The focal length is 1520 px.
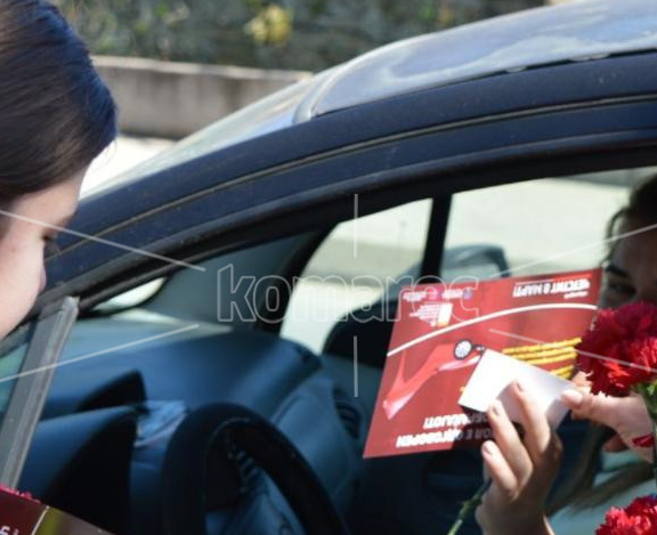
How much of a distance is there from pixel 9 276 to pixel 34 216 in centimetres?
5

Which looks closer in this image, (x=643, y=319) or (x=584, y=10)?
(x=643, y=319)

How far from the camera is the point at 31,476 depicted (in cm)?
202

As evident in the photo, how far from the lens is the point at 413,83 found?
1908 millimetres

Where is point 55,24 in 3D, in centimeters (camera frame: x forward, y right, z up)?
(120, -21, 19)

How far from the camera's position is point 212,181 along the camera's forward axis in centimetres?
179

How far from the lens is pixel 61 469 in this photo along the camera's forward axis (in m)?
2.05

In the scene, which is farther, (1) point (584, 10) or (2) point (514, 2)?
(2) point (514, 2)

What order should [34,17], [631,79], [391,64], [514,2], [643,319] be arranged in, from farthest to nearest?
[514,2] > [391,64] > [631,79] > [643,319] > [34,17]

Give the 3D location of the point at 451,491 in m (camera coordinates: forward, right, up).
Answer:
(2.11, 0.17, -0.31)

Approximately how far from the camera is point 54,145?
116 cm

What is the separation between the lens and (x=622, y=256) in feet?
7.26

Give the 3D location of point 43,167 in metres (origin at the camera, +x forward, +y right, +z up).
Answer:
(1.16, -0.22, 0.08)

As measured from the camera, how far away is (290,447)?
2.20m

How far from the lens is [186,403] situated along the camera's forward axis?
2498 mm

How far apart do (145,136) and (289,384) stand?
9.07 metres

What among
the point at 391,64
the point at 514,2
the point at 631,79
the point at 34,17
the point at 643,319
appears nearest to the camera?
the point at 34,17

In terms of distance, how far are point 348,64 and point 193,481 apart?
67 centimetres

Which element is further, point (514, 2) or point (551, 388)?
point (514, 2)

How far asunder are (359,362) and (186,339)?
0.35m

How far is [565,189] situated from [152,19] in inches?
400

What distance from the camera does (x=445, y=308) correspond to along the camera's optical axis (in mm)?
1766

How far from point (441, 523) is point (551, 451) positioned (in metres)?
0.26
